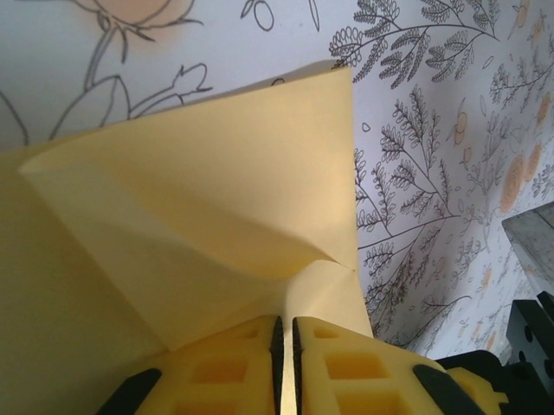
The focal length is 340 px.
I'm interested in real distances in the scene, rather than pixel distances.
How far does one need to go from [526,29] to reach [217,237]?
18.9 cm

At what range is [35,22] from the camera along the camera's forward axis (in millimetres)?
45

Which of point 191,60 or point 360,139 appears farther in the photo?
point 360,139

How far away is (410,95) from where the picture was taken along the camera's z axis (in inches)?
4.36

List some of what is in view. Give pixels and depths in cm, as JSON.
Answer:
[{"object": "paper", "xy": [199, 190], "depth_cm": 6.7}]

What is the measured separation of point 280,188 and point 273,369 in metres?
0.040

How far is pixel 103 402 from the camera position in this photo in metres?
0.065

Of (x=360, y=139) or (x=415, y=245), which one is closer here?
(x=360, y=139)

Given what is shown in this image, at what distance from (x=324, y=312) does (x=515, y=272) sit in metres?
0.270

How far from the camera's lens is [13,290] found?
51 mm

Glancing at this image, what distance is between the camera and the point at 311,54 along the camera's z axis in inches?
3.08

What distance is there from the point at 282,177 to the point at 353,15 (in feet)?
0.148

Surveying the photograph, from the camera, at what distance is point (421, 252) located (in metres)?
0.149

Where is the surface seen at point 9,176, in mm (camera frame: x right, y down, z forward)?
(-38, -4, 47)

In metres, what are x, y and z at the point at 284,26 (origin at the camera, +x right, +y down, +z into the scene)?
(0.001, -0.039, 0.071)

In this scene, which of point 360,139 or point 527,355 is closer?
point 360,139

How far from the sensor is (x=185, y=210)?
0.217 ft

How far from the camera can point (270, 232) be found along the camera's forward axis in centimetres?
8.3
